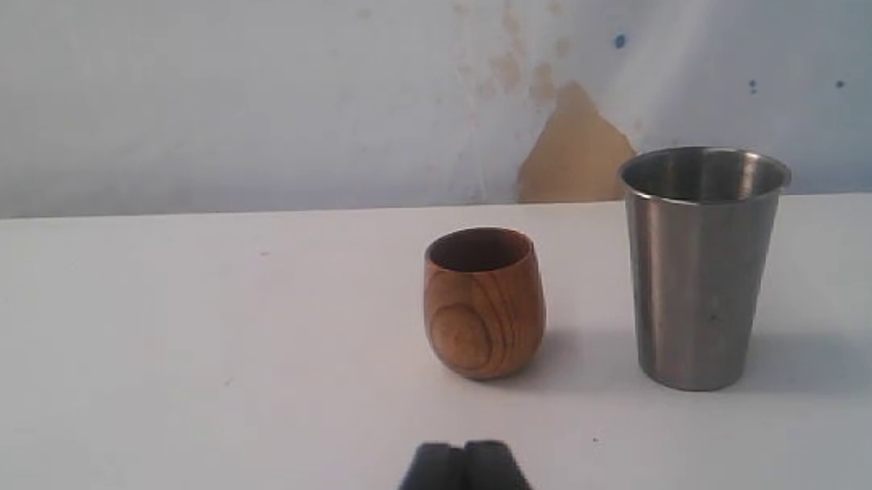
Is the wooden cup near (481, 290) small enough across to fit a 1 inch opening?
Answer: No
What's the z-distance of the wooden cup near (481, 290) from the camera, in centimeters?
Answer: 44.1 centimeters
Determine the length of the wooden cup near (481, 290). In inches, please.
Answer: 3.8 inches
